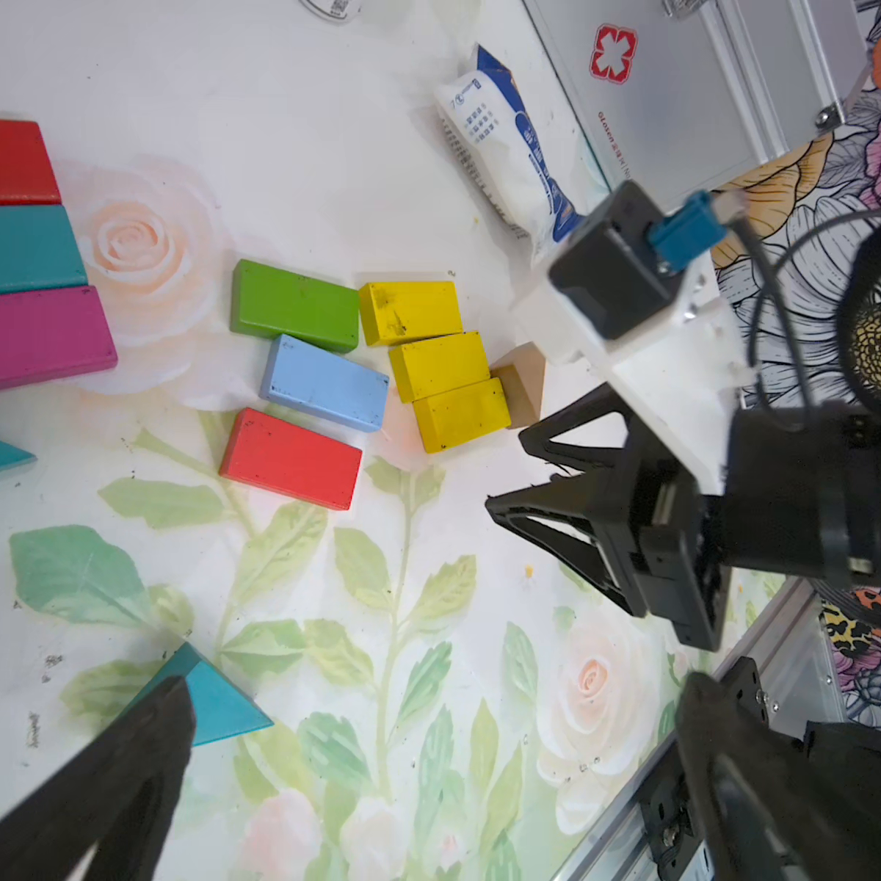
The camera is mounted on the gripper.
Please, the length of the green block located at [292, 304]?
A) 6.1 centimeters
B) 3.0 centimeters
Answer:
A
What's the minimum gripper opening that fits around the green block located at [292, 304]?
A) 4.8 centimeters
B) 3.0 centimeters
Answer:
B
